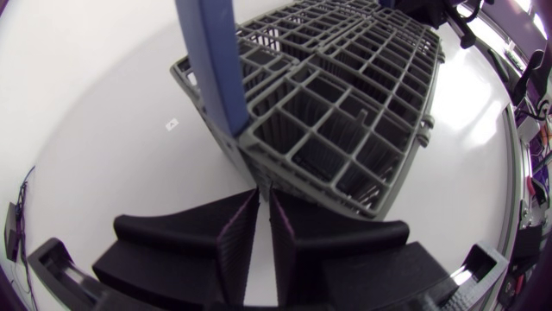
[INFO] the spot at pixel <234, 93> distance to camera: 7.1 cm
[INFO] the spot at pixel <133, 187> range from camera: 20.2 cm
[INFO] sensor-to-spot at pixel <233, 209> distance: 6.6 cm
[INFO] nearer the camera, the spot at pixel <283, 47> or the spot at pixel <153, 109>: the spot at pixel <283, 47>
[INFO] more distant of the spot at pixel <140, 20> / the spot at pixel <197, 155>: the spot at pixel <140, 20>
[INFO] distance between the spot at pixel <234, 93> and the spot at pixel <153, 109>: 26.4 cm
